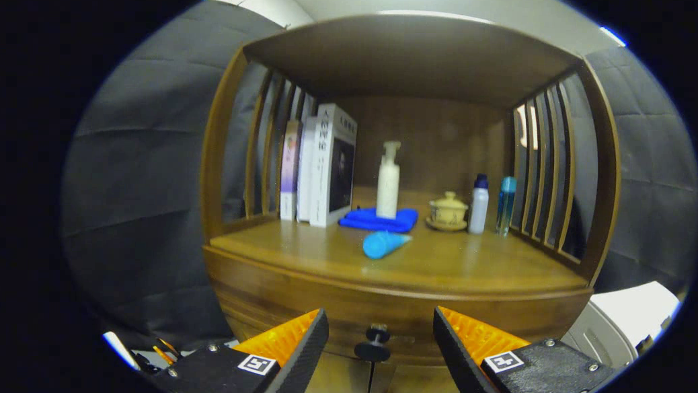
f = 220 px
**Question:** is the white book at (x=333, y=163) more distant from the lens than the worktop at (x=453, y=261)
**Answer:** Yes.

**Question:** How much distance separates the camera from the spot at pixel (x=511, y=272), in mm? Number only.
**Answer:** 197

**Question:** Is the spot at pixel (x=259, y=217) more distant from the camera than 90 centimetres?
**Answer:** No.

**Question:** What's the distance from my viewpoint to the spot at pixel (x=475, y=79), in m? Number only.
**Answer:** 0.331

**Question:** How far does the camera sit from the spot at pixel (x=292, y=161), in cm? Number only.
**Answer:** 43.1

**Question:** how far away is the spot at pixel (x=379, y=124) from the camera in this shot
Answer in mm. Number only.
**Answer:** 536

